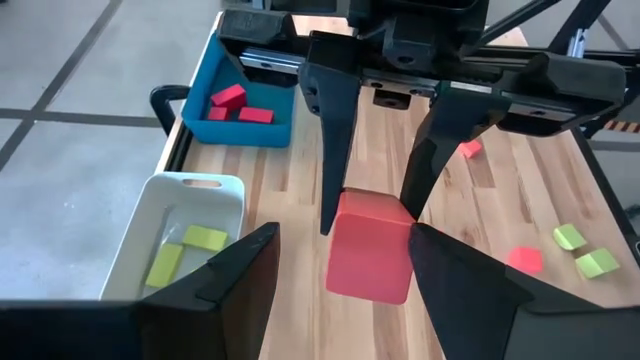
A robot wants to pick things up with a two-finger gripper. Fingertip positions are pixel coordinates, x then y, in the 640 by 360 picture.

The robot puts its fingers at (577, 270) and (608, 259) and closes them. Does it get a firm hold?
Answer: Yes

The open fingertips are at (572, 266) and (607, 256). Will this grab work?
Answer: Yes

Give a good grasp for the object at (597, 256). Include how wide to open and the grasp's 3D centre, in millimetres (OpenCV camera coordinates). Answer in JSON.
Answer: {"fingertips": [[589, 240], [601, 293]], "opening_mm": 81, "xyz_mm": [401, 122, 471]}

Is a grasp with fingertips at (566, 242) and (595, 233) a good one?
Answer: No

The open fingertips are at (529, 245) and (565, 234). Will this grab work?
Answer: No

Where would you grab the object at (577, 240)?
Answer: [[551, 250], [585, 237]]

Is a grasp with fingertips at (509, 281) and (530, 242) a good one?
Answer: Yes

